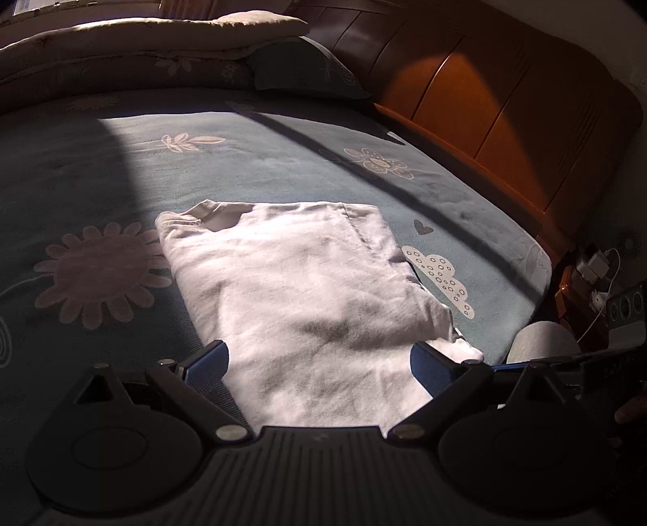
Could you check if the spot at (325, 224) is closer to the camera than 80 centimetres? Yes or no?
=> yes
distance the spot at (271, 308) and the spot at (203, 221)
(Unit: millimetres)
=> around 125 millimetres
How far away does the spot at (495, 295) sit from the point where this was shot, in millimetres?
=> around 391 millimetres
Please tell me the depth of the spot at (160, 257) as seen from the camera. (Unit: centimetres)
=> around 25.0 centimetres
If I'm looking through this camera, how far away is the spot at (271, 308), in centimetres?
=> around 24.2 centimetres
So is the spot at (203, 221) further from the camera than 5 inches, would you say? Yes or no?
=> yes
